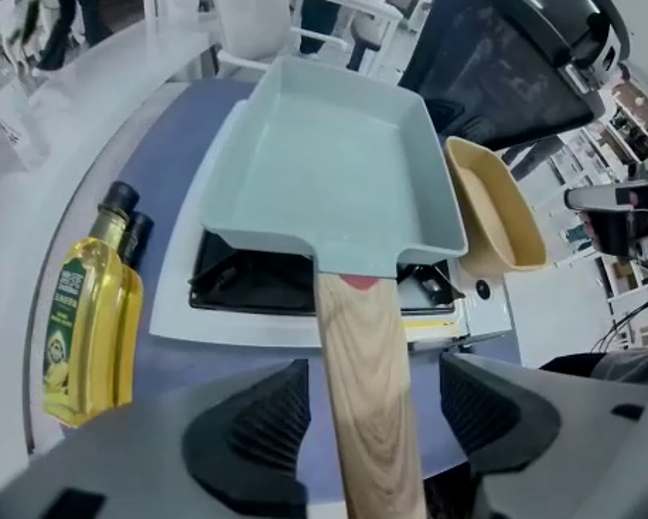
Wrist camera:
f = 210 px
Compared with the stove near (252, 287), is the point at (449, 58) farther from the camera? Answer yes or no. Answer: yes
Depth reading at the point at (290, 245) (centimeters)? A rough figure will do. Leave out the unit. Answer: 11
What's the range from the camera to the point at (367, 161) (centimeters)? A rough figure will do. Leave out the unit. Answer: 18
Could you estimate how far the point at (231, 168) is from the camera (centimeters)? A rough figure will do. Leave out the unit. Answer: 13
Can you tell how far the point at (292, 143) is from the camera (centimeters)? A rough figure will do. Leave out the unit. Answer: 17
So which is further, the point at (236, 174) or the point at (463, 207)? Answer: point at (463, 207)
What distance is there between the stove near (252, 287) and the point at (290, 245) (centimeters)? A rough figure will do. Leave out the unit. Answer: 6
